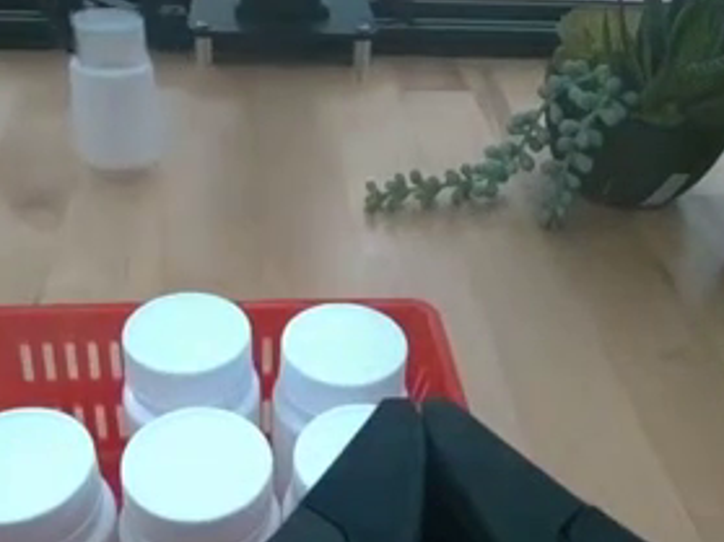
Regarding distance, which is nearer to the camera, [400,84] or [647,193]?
[647,193]

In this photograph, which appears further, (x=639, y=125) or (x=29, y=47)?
(x=29, y=47)

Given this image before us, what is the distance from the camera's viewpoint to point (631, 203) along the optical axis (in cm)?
44.5

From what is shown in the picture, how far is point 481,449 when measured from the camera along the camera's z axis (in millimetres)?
86

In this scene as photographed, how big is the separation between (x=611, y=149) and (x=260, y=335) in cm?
22.5

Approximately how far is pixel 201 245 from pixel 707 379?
9.11 inches

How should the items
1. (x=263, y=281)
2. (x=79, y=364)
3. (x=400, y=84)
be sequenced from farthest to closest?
(x=400, y=84), (x=263, y=281), (x=79, y=364)

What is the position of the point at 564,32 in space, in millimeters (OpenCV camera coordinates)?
(106, -125, 451)

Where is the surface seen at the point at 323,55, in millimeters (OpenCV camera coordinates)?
(-27, -148, 589)

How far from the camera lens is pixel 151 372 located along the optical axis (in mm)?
230

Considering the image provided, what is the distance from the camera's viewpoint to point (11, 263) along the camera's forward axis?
37.7 cm

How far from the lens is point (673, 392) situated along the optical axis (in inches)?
13.32

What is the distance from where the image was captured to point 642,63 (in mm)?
401

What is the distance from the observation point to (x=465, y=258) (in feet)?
1.330

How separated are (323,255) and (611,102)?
15.5 cm

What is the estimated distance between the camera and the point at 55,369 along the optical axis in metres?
0.270

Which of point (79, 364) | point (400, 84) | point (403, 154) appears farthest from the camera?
point (400, 84)

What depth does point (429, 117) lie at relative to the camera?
0.528 meters

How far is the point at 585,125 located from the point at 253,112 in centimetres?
20.7

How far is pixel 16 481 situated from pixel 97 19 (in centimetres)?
27.2

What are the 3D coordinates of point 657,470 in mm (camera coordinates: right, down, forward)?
(107, 72, 304)

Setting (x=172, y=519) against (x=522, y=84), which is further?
(x=522, y=84)

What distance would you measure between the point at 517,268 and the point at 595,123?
80mm
